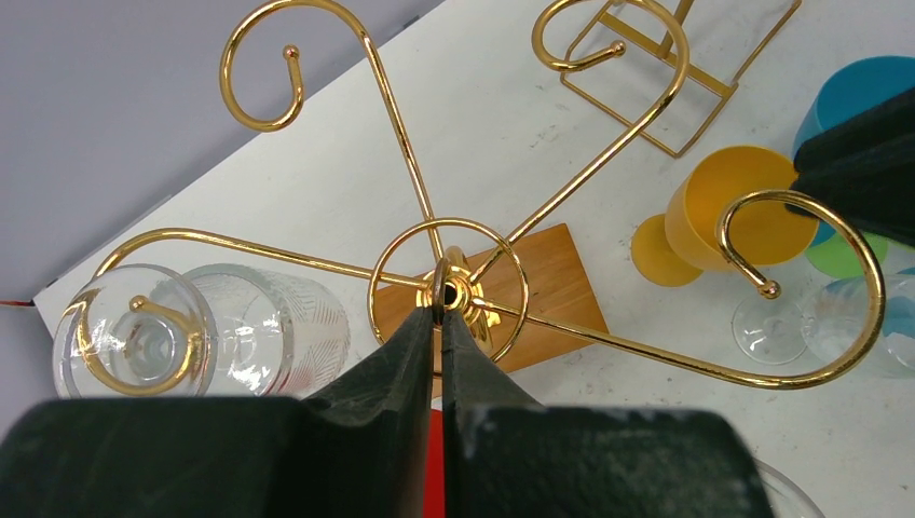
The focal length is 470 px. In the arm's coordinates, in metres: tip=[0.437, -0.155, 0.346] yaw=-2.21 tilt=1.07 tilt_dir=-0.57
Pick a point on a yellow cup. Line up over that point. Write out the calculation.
Yellow cup: pixel (770, 247)
Where the gripper would land: (491, 340)
Gap right in the picture ≈ 0.194 m
Gap up in the picture ≈ 0.059 m
Picture right, in the arm's axes = (cos(yaw), sin(yaw)) = (cos(-2.21), sin(-2.21)) = (-0.597, -0.803)
Picture up, in the arm's axes = (-sin(yaw), cos(yaw)) = (0.803, -0.597)
Move = gap right * picture right + gap up * picture up = 0.194 * (-0.597, -0.803) + 0.059 * (0.803, -0.597) = (-0.068, -0.191) m
New position = tip + move = (0.437, -0.155) + (-0.068, -0.191) = (0.369, -0.346) m
Length of the move = sqrt((-0.068)^2 + (-0.191)^2) = 0.203 m
Lined up before moving (within 0.02 m)? 0.203 >= 0.02, so no
